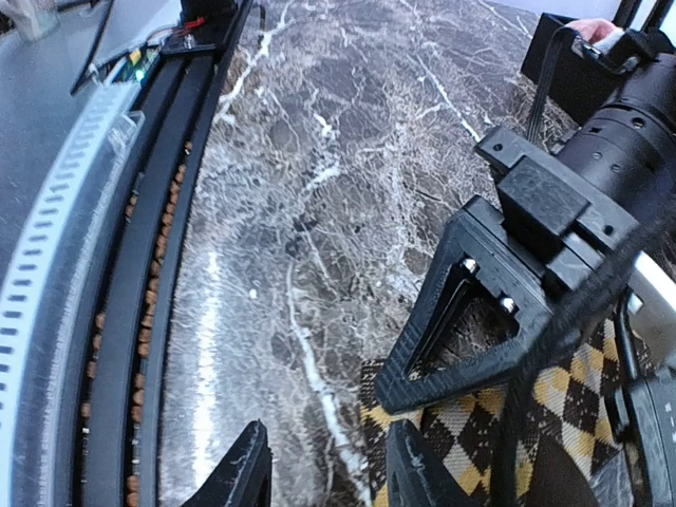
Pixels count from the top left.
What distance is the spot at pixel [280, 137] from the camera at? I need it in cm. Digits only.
24.0
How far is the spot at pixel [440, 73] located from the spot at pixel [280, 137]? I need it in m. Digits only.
0.177
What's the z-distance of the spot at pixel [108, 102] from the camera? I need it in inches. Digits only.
10.1
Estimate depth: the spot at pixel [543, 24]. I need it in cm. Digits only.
26.9
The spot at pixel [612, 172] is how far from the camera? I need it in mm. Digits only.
99
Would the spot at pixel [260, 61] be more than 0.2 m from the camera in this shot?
yes
